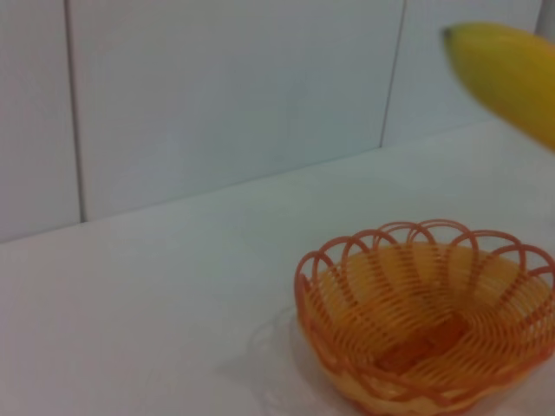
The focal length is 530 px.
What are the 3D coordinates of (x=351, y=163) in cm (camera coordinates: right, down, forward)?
(9.2, -5.4, 60.6)

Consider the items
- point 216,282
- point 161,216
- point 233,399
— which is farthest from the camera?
point 161,216

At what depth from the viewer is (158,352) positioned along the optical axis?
29.2 centimetres

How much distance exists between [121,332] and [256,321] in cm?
7.9

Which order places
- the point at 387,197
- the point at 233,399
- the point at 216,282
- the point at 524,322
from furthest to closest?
the point at 387,197, the point at 216,282, the point at 524,322, the point at 233,399

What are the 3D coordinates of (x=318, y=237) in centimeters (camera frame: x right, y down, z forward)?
(3.8, 2.2, 43.2)

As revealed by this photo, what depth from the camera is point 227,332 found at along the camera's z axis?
31.1 cm

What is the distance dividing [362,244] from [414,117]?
40.6 centimetres

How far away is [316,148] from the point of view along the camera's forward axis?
0.581 meters

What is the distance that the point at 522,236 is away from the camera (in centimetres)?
45.8

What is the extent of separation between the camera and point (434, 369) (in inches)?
11.42

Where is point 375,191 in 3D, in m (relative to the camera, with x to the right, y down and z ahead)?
(0.104, -0.019, 0.529)

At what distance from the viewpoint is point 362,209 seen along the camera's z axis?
48.9 cm

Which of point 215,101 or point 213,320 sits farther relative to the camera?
point 215,101

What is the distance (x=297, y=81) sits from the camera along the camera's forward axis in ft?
1.707

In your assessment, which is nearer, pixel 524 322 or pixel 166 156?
pixel 524 322

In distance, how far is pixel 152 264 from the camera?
375 mm

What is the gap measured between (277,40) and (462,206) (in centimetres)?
23.5

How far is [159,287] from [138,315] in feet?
0.106

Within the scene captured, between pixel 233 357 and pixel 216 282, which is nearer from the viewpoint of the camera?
pixel 233 357

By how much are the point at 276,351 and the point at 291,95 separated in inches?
11.66

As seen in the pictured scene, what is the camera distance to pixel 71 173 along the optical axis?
39.8 centimetres

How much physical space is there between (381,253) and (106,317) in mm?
175
